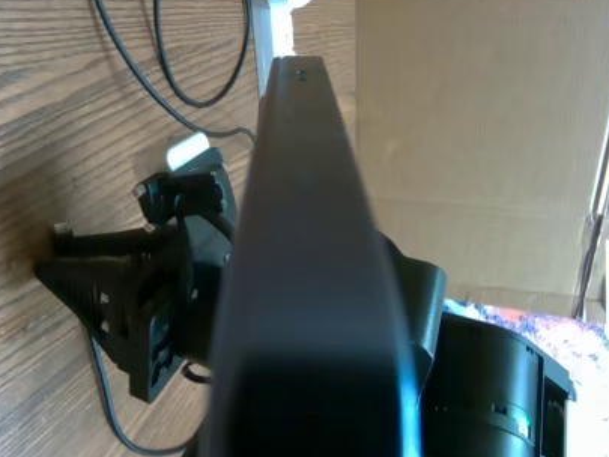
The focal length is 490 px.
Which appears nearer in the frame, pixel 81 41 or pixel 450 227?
pixel 81 41

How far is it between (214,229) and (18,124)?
5.26 inches

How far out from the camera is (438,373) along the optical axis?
249mm

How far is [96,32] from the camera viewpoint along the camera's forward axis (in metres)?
0.32

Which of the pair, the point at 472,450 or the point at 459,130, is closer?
the point at 472,450

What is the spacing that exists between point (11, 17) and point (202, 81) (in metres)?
0.20

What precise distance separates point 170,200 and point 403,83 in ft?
2.58

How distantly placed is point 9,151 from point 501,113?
2.728ft

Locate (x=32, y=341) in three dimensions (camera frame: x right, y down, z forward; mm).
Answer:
(-170, 71, 290)

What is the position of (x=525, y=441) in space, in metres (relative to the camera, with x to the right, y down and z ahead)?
(0.104, 0.101, 0.240)

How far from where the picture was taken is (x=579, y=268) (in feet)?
3.16

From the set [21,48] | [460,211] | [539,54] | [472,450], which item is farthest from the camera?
[460,211]

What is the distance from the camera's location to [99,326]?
0.28m

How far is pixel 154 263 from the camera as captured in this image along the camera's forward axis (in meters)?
0.26

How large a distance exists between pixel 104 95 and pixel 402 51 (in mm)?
702

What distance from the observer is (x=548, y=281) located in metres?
0.99

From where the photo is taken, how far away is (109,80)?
33.0 cm

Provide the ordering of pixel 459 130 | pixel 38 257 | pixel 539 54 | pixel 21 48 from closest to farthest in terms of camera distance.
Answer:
pixel 21 48 → pixel 38 257 → pixel 539 54 → pixel 459 130

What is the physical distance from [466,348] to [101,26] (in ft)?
0.99

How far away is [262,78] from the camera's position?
1.803 ft

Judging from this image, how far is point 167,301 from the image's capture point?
24.6 cm

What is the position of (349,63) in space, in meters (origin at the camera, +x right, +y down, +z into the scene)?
(0.080, -0.301, 0.901)

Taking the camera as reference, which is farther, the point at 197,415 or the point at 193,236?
the point at 197,415
